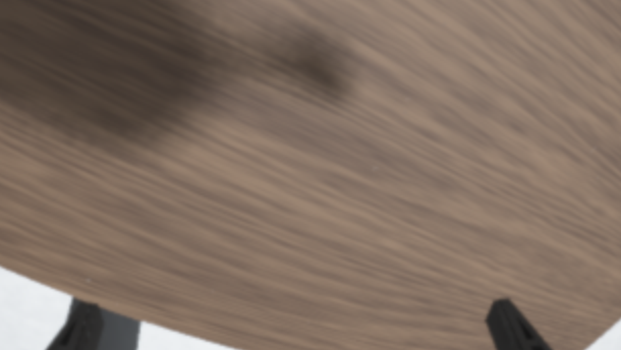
What is the distance between the camera and the surface at (420, 72)?
roughly 18.8 centimetres
Along the viewing direction, how far away is the surface at (263, 55)?
roughly 17.6 centimetres
Which of the two, the surface at (412, 235) or the surface at (267, 88), is further from the camera?
the surface at (412, 235)
